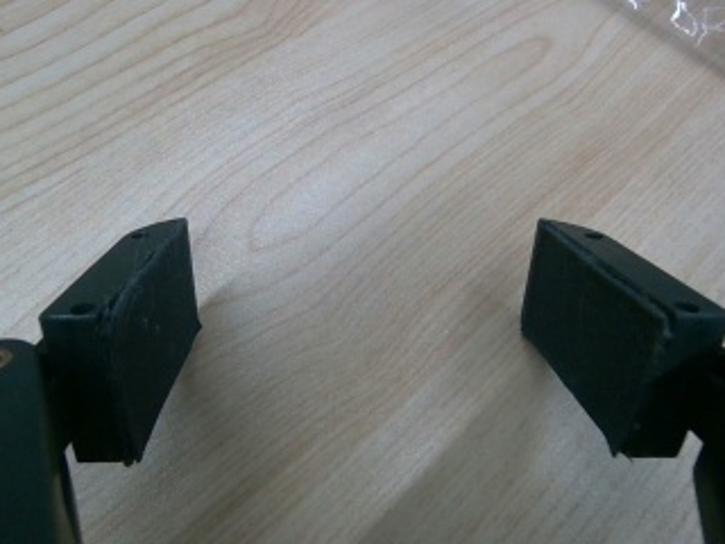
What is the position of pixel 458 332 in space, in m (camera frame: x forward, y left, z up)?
(0.106, -0.020, -0.013)

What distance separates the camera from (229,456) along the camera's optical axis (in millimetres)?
91

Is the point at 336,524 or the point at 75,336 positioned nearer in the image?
the point at 75,336

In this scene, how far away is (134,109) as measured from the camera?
0.408ft

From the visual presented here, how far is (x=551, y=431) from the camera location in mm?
99

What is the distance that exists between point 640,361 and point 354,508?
0.054m

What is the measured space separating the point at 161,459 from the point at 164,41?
11.1 centimetres

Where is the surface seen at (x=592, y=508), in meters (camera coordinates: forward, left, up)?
(0.093, -0.042, -0.044)

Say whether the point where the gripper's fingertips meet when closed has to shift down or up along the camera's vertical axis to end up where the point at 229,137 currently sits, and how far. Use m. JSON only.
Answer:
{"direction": "up", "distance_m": 0.030}

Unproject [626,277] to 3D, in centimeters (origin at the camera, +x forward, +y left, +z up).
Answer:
(7.1, -3.7, -0.1)

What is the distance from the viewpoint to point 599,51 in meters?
0.145

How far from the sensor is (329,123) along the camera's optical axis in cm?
12.7

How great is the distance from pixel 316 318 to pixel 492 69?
88 mm

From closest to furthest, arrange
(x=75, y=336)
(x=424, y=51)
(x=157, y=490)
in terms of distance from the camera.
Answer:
(x=75, y=336) → (x=157, y=490) → (x=424, y=51)

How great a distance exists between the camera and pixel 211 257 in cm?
10.9

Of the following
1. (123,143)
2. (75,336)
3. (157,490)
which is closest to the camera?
(75,336)

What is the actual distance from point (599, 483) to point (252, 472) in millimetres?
65

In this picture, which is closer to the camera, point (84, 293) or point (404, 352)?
point (84, 293)

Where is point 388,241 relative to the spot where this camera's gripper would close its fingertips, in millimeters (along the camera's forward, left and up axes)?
(6, -8, 2)

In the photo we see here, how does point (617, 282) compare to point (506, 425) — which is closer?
point (617, 282)

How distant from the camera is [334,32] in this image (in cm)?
14.1

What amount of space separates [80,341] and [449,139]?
0.099m

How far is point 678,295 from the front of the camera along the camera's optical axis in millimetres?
66

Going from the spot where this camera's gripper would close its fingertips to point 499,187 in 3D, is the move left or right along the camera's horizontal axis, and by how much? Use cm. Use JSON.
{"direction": "right", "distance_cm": 3.5}

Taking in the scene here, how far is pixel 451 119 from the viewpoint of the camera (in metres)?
0.130

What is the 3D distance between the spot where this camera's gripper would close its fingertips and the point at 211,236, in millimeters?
33

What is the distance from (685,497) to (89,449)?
0.104 metres
